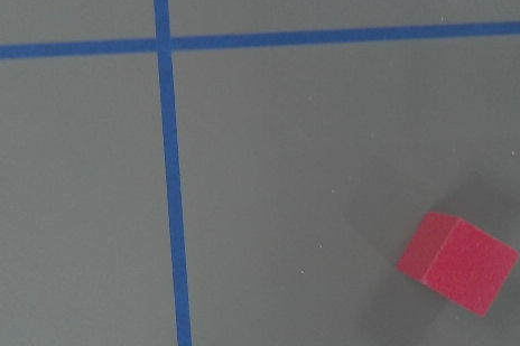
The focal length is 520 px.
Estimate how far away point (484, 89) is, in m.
0.387
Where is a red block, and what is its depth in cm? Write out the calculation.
Position in the image: (455, 258)
Edges: (415, 235), (501, 285)
Apparent span = sqrt((501 - 415)^2 + (285 - 235)^2) = 99 px
Real span ≈ 6.5 cm
Distance from the camera = focal length * real span / apparent span = 520 * 6.5 / 99 = 34.1 cm
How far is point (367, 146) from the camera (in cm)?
38.0
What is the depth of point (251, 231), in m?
0.376
